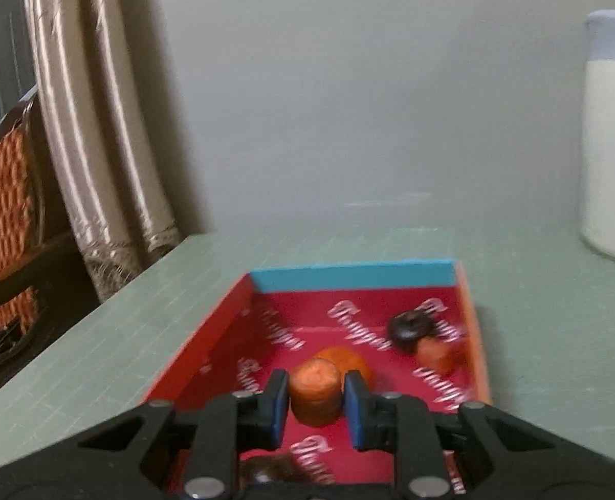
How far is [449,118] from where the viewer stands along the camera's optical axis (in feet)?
1.512

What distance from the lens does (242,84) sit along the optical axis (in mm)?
555

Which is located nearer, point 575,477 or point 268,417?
point 575,477

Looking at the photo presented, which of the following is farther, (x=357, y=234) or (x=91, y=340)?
(x=357, y=234)

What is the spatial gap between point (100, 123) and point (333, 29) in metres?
0.402

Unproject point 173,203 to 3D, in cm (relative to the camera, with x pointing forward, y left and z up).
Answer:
(69.8, 25.6, 9.2)

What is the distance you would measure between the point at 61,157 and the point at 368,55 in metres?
0.529

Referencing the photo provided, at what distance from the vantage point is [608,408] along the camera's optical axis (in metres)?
0.164

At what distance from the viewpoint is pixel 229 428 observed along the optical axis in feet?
0.261

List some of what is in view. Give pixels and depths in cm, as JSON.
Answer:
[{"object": "red box", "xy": [221, 335], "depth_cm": 25.6}, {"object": "dark round fruit", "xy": [409, 331], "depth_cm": 25.2}, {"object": "small red-orange fruit", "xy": [436, 354], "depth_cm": 22.5}, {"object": "small orange fruit", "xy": [314, 397], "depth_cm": 13.0}]

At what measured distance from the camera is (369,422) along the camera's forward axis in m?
0.094

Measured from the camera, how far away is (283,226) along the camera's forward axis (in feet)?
1.985

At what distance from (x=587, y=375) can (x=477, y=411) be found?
18.5 centimetres

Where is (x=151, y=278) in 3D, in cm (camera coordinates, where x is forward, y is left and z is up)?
(50.7, 22.0, -3.6)

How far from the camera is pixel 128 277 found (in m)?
0.606

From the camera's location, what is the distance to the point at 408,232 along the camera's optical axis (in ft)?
1.578

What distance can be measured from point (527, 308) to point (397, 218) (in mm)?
284

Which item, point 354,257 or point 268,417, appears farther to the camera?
point 354,257
